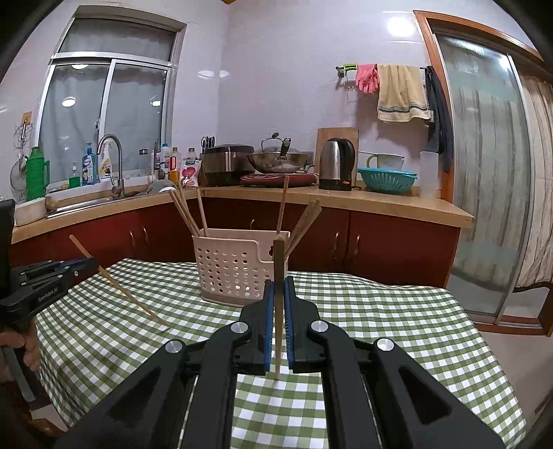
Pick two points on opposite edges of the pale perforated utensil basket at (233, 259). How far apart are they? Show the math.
True size ≈ 15.5 cm
Edges: (231, 304), (234, 229)
Apparent size = √((234 − 231)² + (304 − 229)²) = 75 px
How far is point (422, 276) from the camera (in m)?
0.558
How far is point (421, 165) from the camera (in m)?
0.756
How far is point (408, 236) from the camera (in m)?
0.562
